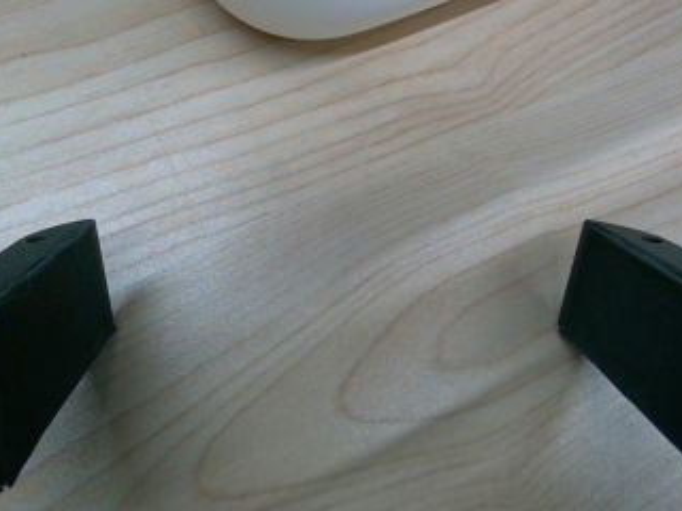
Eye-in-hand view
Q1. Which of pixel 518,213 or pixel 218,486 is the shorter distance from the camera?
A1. pixel 218,486

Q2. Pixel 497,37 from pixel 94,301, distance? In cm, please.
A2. 12.6 centimeters

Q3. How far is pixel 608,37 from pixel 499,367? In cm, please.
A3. 10.4 centimeters

